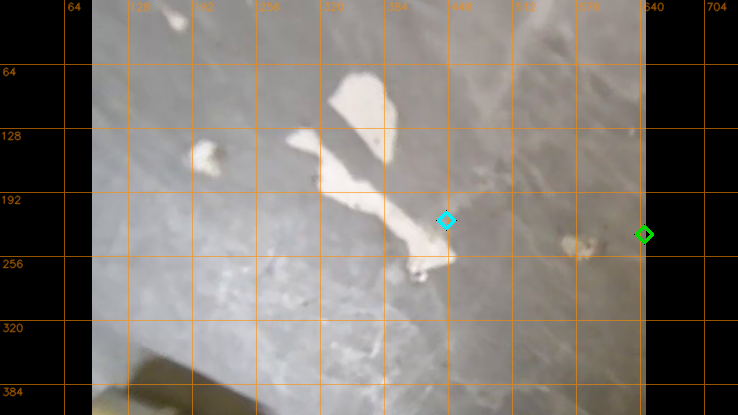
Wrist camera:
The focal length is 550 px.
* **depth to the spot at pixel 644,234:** 6.6 centimeters
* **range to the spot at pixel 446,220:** 7.5 centimeters
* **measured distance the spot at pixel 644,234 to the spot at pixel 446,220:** 2.6 centimeters
